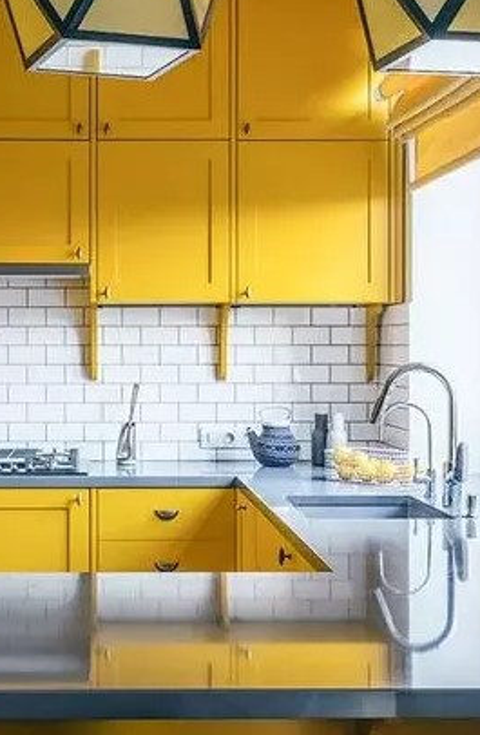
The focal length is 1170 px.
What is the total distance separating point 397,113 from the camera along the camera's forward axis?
4.03 m

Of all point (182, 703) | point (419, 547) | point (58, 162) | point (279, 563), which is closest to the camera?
point (182, 703)

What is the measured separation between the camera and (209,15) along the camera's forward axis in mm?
1583

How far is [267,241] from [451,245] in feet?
2.15

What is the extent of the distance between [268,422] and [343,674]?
2955 mm

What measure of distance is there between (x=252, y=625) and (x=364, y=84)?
114 inches

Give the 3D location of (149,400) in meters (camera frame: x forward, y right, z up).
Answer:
(4.56, -0.36, -0.13)

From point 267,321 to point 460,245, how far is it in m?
0.84

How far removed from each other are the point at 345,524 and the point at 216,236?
5.37 feet

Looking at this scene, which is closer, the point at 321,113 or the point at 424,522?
the point at 424,522

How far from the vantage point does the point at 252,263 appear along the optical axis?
14.0 feet

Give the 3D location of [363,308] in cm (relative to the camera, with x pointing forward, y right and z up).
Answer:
(459, 47, 23)

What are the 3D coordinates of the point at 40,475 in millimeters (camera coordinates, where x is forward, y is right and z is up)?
(4018, -692, -374)

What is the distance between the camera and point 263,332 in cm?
459

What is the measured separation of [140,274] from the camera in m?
4.23

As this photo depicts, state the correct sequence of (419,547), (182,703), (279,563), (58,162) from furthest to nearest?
(58,162) → (279,563) → (419,547) → (182,703)

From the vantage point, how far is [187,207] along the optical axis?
425cm

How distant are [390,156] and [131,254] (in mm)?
1013

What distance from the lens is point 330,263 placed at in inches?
169

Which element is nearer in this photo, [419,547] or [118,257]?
[419,547]

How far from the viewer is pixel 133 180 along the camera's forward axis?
13.8 feet

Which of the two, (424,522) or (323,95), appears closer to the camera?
(424,522)

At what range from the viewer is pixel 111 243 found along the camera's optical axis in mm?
4209
